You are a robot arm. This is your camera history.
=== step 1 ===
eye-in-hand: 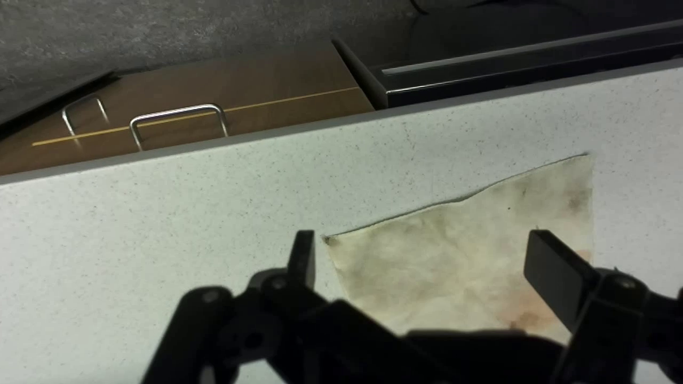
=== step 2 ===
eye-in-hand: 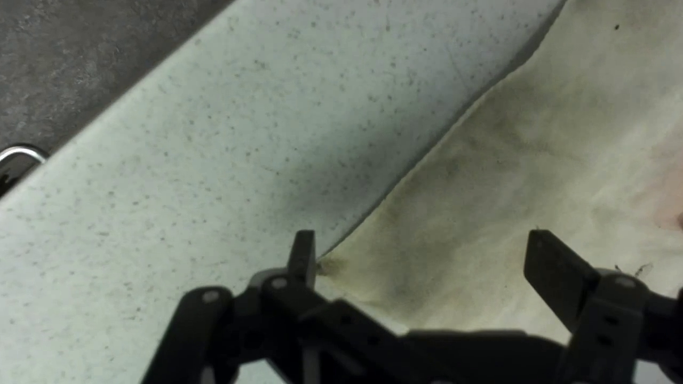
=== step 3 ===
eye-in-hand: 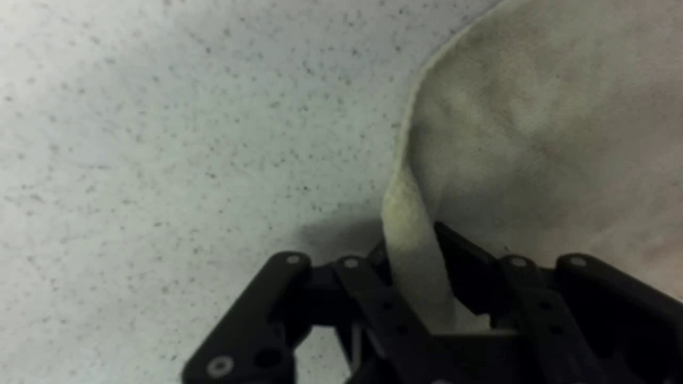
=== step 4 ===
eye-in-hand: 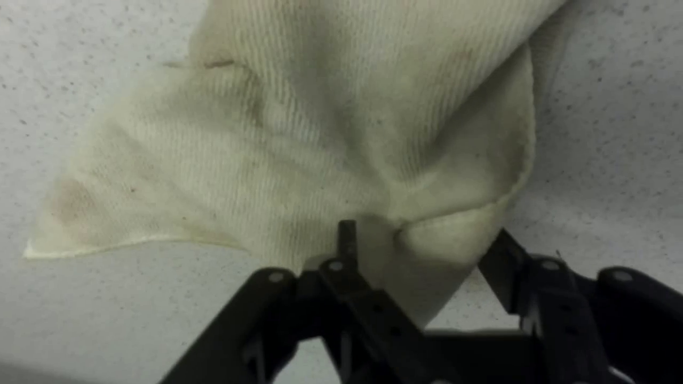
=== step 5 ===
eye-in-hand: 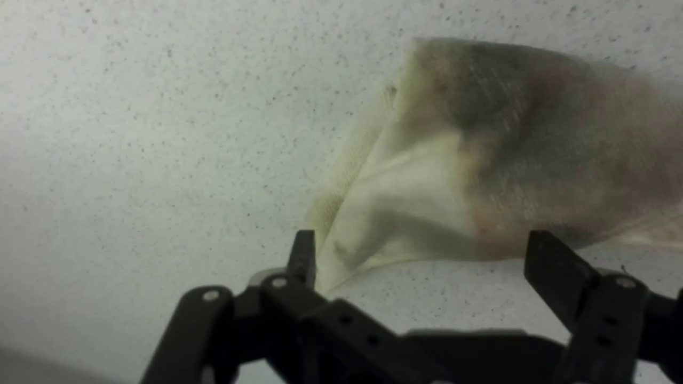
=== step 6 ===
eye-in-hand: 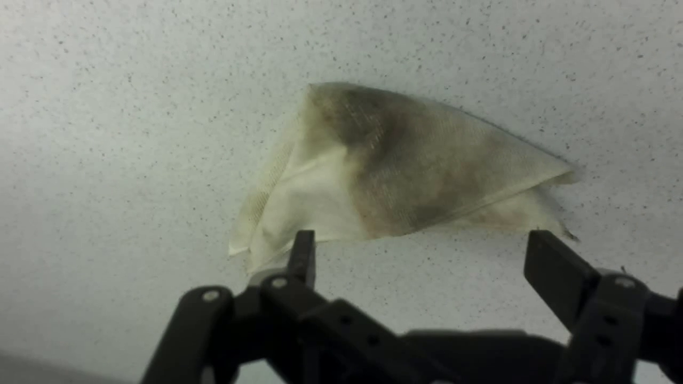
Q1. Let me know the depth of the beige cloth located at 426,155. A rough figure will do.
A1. 0.25 m

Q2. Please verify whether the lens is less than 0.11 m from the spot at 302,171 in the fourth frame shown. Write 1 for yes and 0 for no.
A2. 0

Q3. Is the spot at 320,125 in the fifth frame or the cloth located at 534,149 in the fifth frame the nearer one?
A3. the cloth located at 534,149 in the fifth frame

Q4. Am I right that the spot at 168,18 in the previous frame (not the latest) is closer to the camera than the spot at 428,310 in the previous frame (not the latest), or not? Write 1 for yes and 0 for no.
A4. 1

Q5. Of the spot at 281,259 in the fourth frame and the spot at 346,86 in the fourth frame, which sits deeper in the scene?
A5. the spot at 281,259 in the fourth frame

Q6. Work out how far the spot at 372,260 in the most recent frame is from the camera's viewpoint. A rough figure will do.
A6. 0.34 m

